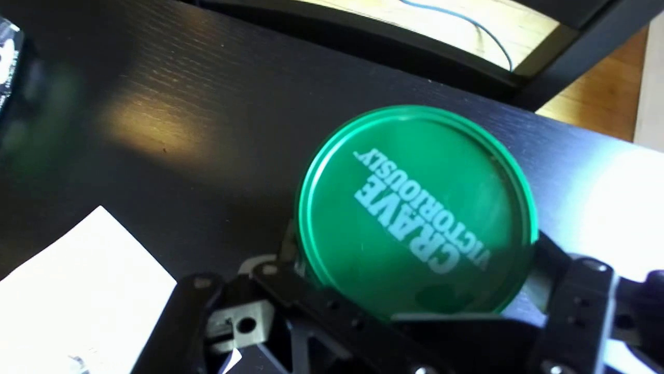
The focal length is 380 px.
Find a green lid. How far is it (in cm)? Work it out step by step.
Location: (418, 216)
Endpoints: (297, 217), (533, 203)
Size in the image = sqrt((533 - 297)^2 + (217 - 203)^2) = 236 px
Real size ≈ 8.8 cm
Distance from the camera = focal length * real size / size in the image = 380 * 8.8 / 236 = 14.2 cm
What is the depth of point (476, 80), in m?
0.413
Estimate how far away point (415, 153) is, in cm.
14.7
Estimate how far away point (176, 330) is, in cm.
9.1
